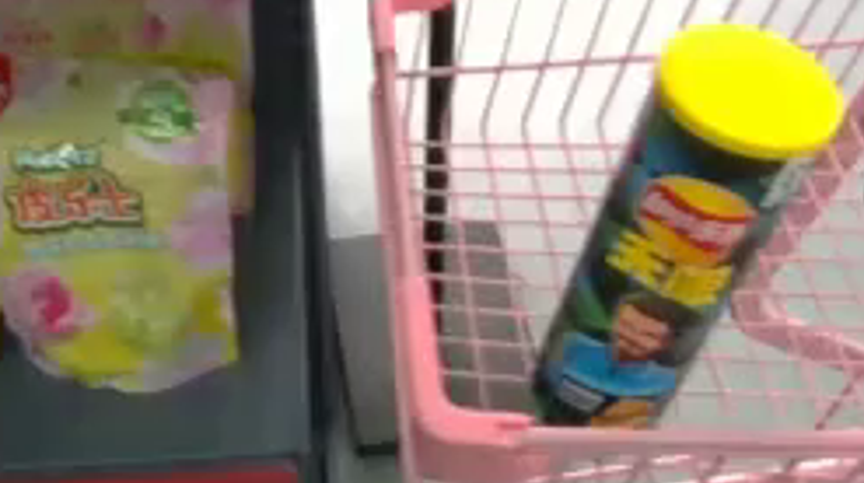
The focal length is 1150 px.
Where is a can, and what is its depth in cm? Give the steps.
Location: (746, 103)
Endpoints: (602, 198), (743, 269)
Size in pixels = √((743 - 602)² + (269 - 198)²) = 158 px
Actual size ≈ 6.0 cm
Distance from the camera = focal length × actual size / size in pixels = 1150 × 6.0 / 158 = 43.7 cm
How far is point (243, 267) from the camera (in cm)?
73.7
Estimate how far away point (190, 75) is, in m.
0.585
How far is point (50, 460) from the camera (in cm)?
65.6
